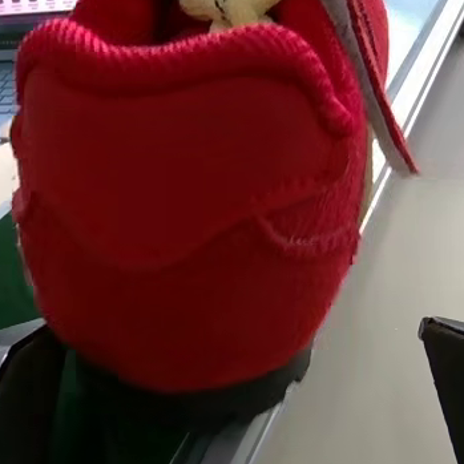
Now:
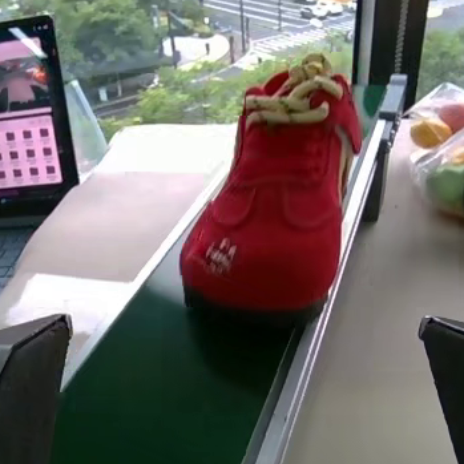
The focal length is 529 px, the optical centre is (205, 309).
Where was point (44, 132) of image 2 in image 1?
out of view
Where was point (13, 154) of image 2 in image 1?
out of view
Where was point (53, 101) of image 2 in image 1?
out of view
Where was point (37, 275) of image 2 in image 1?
hidden
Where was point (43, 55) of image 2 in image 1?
out of view
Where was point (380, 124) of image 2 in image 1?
out of view
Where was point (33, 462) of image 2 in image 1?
on the gripper
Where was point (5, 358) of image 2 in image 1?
on the gripper
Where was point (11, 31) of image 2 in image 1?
out of view
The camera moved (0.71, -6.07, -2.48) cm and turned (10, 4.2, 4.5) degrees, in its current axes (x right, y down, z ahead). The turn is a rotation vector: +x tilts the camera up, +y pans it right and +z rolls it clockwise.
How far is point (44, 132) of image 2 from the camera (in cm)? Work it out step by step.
In image 1: out of view, so can't triangulate
Depth by eye ≈ 59.1 cm
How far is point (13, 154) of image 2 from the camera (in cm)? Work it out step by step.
In image 1: out of view, so can't triangulate
Depth by eye ≈ 60.2 cm
